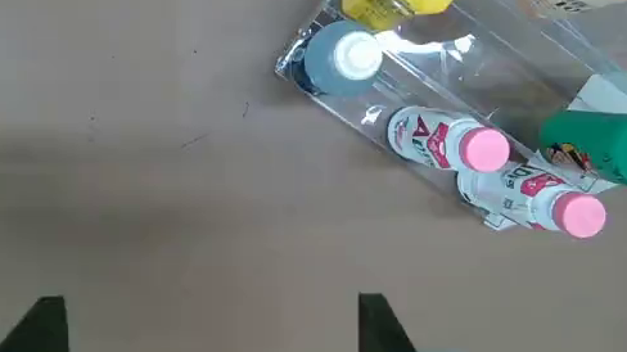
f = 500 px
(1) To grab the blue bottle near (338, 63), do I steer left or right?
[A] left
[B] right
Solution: B
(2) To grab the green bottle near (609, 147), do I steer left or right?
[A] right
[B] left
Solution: A
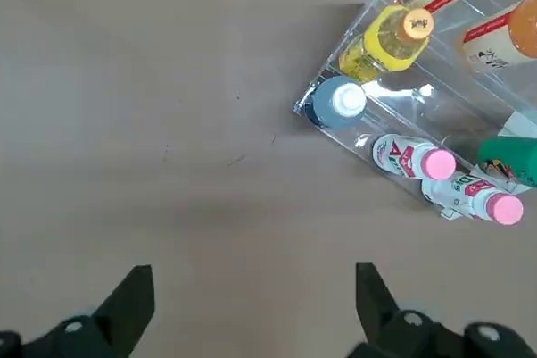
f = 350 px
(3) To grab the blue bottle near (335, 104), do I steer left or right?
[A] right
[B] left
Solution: A
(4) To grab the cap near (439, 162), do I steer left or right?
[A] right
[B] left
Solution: A
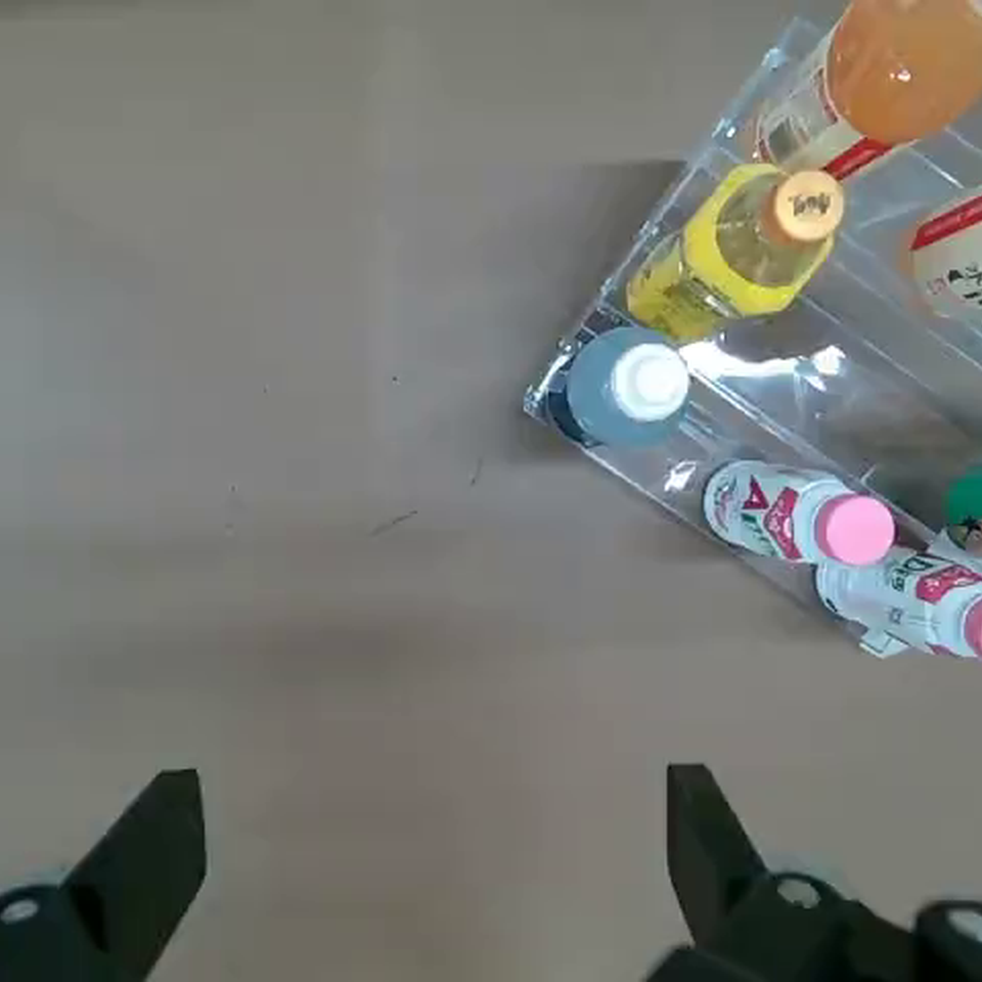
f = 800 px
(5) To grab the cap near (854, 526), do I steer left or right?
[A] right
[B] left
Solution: A
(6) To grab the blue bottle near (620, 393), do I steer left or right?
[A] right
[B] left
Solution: A
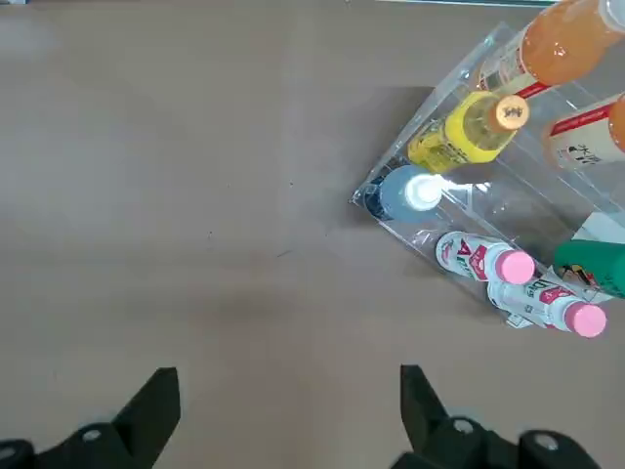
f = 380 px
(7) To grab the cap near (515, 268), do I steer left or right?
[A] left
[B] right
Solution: B
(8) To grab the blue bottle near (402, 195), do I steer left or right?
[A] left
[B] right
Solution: B
